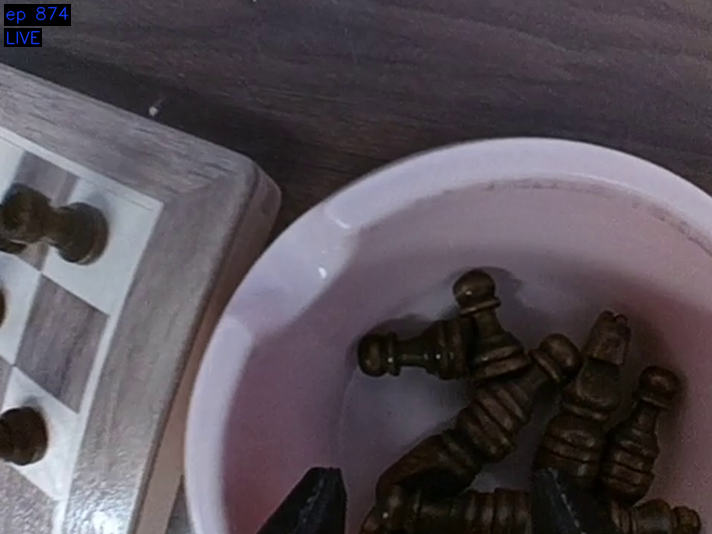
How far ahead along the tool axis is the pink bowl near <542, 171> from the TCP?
28 mm
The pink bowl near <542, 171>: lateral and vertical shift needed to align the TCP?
Right: 20 mm, up: 59 mm
